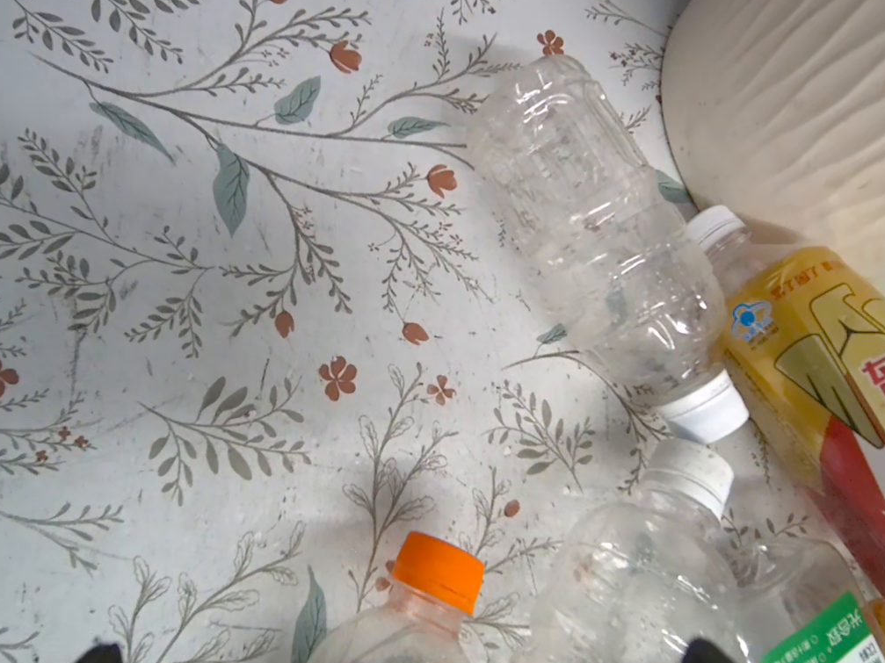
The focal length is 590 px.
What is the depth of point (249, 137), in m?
0.268
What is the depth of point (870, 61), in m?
0.223
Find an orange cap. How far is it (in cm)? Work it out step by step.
Pixel: (435, 567)
Opposite edges: (400, 551), (480, 589)
Apparent size = √((480 - 400)² + (589 - 551)²) = 89 px
Actual size ≈ 3.0 cm
Distance = focal length × actual size / apparent size = 590 × 3.0 / 89 = 19.9 cm
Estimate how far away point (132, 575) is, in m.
0.214
